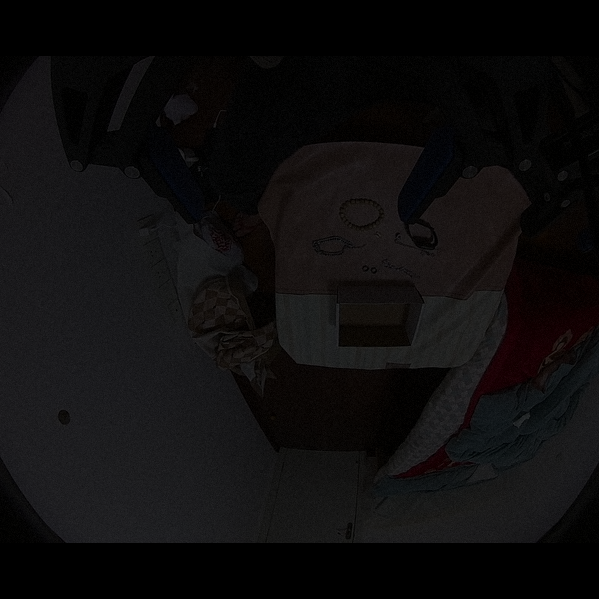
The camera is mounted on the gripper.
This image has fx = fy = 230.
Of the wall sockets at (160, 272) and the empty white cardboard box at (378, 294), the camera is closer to the empty white cardboard box.
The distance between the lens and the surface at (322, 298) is 0.524 m.
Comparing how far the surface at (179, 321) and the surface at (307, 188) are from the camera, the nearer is the surface at (307, 188).
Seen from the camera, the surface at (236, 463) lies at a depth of 1.208 m.
